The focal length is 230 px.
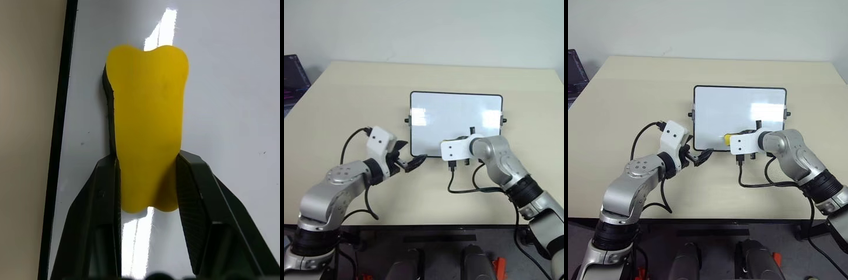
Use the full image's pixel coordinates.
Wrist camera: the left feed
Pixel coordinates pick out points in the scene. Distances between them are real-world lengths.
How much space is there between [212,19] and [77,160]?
0.305 ft

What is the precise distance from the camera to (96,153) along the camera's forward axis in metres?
0.107

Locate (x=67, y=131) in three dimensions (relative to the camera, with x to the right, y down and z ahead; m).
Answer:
(-0.033, -0.004, 0.103)

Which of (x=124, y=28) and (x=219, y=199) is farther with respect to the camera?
(x=124, y=28)

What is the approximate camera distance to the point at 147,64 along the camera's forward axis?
84 millimetres

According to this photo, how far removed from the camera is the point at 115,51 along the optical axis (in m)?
0.082

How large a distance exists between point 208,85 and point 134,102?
1.92 inches

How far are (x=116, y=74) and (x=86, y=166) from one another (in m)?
0.046

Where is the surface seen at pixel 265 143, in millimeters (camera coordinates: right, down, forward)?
(66, 2, 125)

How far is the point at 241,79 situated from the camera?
4.67 inches

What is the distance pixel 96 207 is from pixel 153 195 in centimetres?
3.2

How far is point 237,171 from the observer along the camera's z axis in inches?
4.87

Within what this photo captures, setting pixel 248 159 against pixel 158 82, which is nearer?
pixel 158 82

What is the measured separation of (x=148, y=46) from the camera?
0.353 ft

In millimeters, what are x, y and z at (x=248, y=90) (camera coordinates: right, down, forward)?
(55, -25, 120)

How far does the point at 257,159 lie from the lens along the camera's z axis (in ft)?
0.412

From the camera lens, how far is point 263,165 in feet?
0.416

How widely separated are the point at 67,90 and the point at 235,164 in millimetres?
92

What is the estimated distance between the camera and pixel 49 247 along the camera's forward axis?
10.4 cm

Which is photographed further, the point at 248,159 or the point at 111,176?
the point at 248,159
